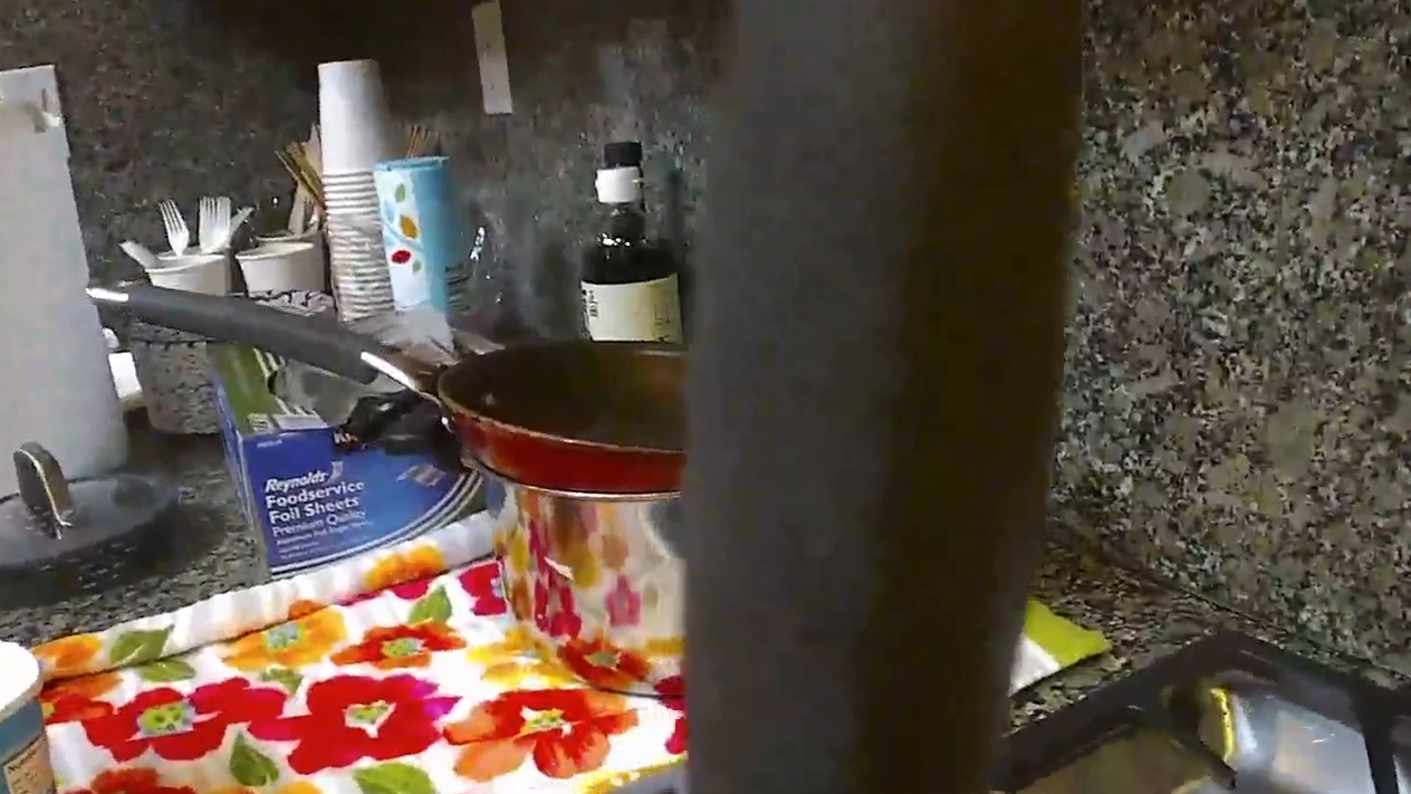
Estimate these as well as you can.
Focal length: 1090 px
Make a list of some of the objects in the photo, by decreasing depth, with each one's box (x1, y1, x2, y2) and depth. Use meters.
- white paper cup stack: [318, 60, 395, 321]; 1.024 m
- blue patterned cup: [374, 155, 465, 316]; 0.935 m
- dark glass bottle: [582, 141, 682, 343]; 0.755 m
- red frying pan: [90, 286, 685, 497]; 0.541 m

